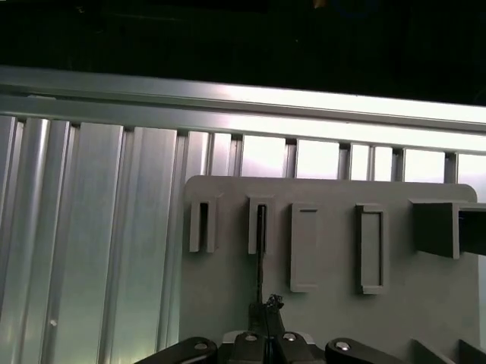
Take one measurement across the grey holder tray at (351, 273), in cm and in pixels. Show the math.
Actual size ≈ 20.7 cm
Edges: (182, 263), (477, 273)
Size in pixels = √((477 - 182)² + (273 - 263)²) = 295 px
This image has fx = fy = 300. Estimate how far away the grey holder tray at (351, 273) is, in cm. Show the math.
Depth = focal length × actual size / size in pixels = 300 × 20.7 / 295 = 21.1 cm
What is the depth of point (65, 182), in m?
0.213
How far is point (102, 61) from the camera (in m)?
0.972
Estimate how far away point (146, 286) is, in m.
0.210
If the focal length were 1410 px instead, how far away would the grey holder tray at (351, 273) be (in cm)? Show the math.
Depth = focal length × actual size / size in pixels = 1410 × 20.7 / 295 = 98.9 cm
